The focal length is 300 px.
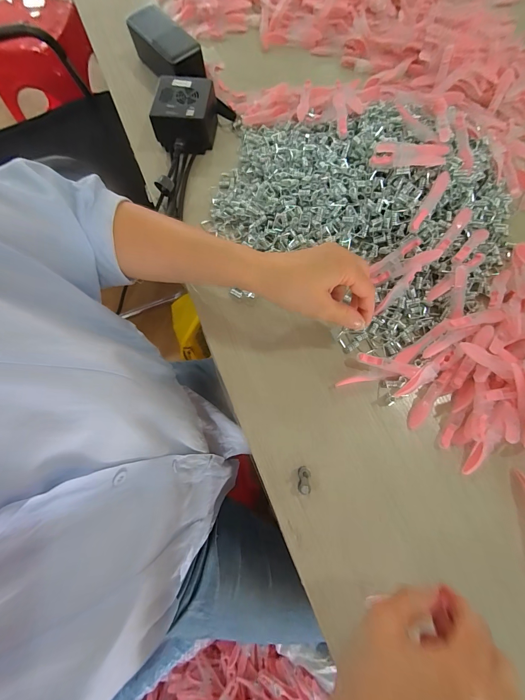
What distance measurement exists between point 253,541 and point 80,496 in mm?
347

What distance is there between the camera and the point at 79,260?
27.3 centimetres

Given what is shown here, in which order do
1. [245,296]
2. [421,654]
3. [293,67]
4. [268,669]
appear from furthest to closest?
[268,669]
[293,67]
[245,296]
[421,654]

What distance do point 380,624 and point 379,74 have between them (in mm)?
656

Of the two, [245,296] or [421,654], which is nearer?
[421,654]

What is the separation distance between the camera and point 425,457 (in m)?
0.306

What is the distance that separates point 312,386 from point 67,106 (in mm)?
1253

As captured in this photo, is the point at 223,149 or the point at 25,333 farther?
the point at 223,149

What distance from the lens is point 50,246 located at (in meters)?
0.246

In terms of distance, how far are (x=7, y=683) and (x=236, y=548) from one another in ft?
1.131

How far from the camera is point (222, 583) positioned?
1.349 feet

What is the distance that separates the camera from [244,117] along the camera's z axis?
17.08 inches

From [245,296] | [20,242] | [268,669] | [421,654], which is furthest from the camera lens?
[268,669]

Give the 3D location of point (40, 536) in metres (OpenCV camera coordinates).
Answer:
(-0.132, 0.111, 0.179)

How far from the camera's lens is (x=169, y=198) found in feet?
1.296

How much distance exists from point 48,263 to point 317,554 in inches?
13.71

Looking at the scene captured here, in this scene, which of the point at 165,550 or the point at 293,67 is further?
the point at 293,67

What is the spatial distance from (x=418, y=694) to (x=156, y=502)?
19.9 cm

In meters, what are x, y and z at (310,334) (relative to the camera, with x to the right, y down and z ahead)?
(0.054, -0.018, 0.341)

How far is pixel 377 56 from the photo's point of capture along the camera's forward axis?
46.1cm

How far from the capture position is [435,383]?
31.4cm

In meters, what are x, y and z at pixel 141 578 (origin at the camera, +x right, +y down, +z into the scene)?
(-0.081, 0.153, 0.202)

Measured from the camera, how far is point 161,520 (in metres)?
0.241
